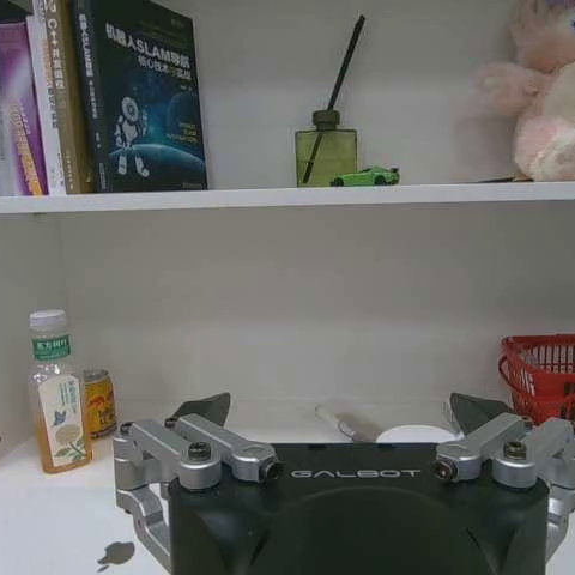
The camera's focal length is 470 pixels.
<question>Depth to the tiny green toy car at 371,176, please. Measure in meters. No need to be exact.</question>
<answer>0.50 meters</answer>
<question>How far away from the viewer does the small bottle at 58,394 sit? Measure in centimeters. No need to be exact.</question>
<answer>58 centimeters</answer>
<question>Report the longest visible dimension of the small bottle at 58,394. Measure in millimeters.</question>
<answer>205 millimeters</answer>
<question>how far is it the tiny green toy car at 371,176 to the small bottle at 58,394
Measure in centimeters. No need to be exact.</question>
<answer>46 centimeters</answer>
